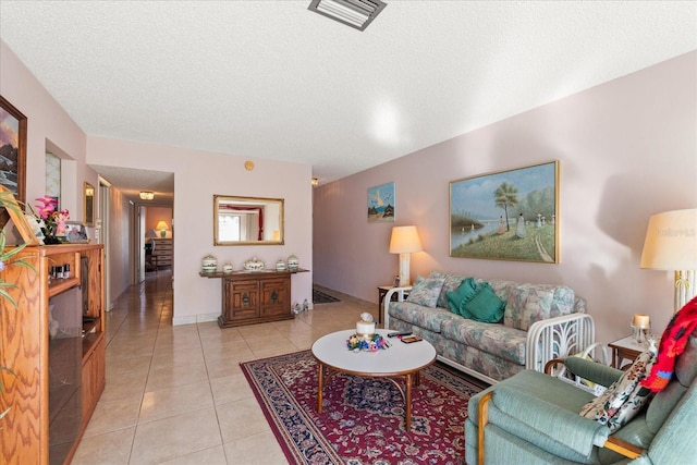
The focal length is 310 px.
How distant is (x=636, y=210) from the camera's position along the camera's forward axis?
2477mm

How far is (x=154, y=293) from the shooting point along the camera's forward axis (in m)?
6.92

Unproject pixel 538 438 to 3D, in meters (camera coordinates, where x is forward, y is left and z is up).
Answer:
(1.41, -0.85, -0.93)

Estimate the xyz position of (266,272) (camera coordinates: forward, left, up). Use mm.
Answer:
(4805, 1258, -616)

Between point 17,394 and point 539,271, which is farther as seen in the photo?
point 539,271

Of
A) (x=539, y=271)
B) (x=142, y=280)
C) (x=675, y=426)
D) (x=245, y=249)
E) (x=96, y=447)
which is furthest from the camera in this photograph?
(x=142, y=280)

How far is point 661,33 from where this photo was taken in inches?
79.9

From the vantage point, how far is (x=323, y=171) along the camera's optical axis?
605 centimetres

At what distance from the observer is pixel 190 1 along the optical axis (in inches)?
67.9

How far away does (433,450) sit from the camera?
74.9 inches

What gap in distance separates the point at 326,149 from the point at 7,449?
161 inches

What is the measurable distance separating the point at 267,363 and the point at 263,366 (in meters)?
0.08

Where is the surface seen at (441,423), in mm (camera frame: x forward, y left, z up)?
(2174, -644, -1319)

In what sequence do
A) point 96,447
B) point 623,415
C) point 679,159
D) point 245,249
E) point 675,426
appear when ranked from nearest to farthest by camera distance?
point 675,426, point 623,415, point 96,447, point 679,159, point 245,249

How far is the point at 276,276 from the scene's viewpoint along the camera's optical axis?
15.9 ft

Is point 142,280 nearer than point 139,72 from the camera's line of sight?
No

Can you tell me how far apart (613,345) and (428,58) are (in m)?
2.45

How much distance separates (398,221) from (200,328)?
10.9 ft

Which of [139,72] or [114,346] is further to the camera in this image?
[114,346]

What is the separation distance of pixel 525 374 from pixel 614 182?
1.85m

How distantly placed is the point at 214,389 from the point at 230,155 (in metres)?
3.45

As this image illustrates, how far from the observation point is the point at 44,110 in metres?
2.71

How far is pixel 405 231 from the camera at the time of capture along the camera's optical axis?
14.7ft
